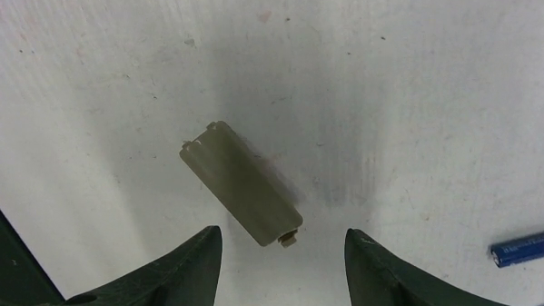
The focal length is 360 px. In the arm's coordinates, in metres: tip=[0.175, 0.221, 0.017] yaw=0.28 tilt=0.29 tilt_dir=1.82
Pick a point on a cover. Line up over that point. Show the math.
Cover: at (242, 195)
Going straight down, the gripper lands at: (281, 228)
Gap right in the image ≈ -0.016 m
Gap up in the image ≈ 0.015 m
Image right, in the arm's axes = (cos(yaw), sin(yaw)) = (cos(0.28), sin(0.28)) = (0.961, 0.276)
Image up, in the arm's axes = (-sin(yaw), cos(yaw)) = (-0.276, 0.961)
Move = gap right × image right + gap up × image up = -0.016 × (0.961, 0.276) + 0.015 × (-0.276, 0.961) = (-0.020, 0.010) m
Target = tip + move = (0.175, 0.221) + (-0.020, 0.010) = (0.155, 0.231) m
Length of the move = √((-0.020)² + 0.010²) = 0.022 m
Lined up already (within 0.02 m)? 0.022 ≥ 0.02, so no
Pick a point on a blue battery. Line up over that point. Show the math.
Blue battery: at (536, 244)
Going straight down, the gripper lands at: (281, 228)
Gap right in the image ≈ 0.118 m
Gap up in the image ≈ -0.012 m
Image right, in the arm's axes = (cos(yaw), sin(yaw)) = (cos(0.28), sin(0.28)) = (0.961, 0.276)
Image up, in the arm's axes = (-sin(yaw), cos(yaw)) = (-0.276, 0.961)
Move = gap right × image right + gap up × image up = 0.118 × (0.961, 0.276) + (-0.012) × (-0.276, 0.961) = (0.117, 0.021) m
Target = tip + move = (0.175, 0.221) + (0.117, 0.021) = (0.292, 0.242) m
Length of the move = √(0.117² + 0.021²) = 0.119 m
Lined up already (within 0.02 m)? 0.119 ≥ 0.02, so no
